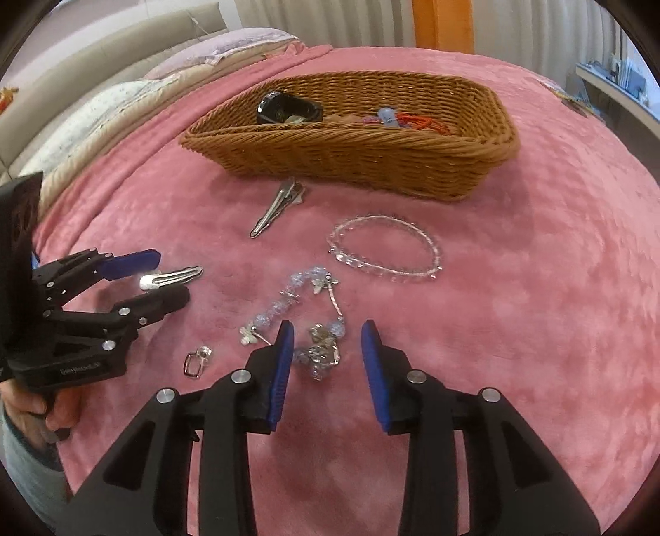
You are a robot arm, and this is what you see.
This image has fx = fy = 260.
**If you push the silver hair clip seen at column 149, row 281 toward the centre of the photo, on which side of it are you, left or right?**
left

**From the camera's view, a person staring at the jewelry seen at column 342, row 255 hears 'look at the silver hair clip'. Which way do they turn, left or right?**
left

